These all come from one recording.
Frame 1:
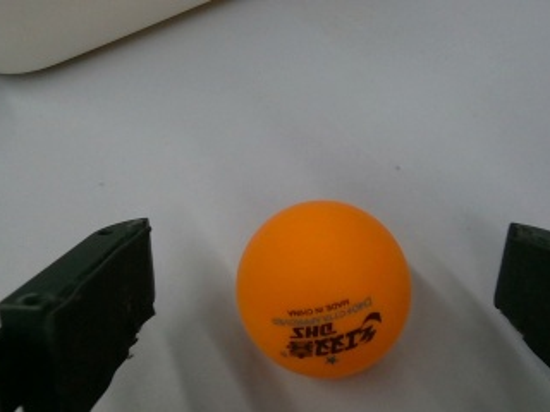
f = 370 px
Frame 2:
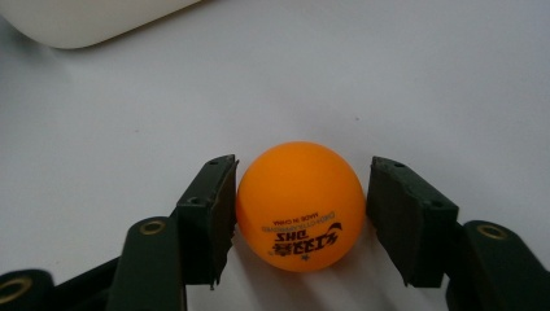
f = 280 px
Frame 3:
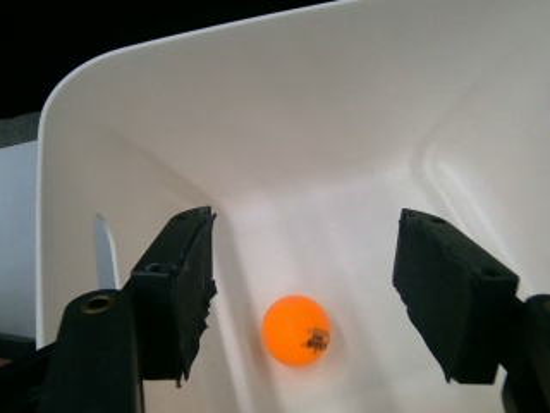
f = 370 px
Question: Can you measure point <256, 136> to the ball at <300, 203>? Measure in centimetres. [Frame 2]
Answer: The distance of point <256, 136> from the ball at <300, 203> is about 6.3 cm.

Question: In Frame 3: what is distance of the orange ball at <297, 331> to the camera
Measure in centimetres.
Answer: Measured from the camera, the orange ball at <297, 331> is 22.3 cm away.

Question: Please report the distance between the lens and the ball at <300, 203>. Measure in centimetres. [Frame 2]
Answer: Judging by eye, the ball at <300, 203> is 7.3 cm from the camera.

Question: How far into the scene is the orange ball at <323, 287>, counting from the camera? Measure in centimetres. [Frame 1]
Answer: From where the picture was taken, the orange ball at <323, 287> is about 7.1 cm away.

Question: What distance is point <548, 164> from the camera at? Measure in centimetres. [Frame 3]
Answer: Looking through the camera, point <548, 164> is about 22.2 cm away.

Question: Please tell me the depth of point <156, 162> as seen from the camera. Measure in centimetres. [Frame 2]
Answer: From where the picture was taken, point <156, 162> is about 12.7 cm away.

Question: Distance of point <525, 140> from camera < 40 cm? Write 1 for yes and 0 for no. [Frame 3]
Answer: 1

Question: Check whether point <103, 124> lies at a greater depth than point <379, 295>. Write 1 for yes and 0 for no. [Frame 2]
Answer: 1

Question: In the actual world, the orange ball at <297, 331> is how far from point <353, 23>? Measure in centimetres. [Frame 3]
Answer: The actual distance between the orange ball at <297, 331> and point <353, 23> is close to 17.0 cm.

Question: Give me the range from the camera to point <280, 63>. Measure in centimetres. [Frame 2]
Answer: Seen from the camera, point <280, 63> lies at a depth of 15.6 cm.

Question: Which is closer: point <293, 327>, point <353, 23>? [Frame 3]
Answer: Comparing how far point <293, 327> and point <353, 23> are from the camera, the nearer is point <353, 23>.

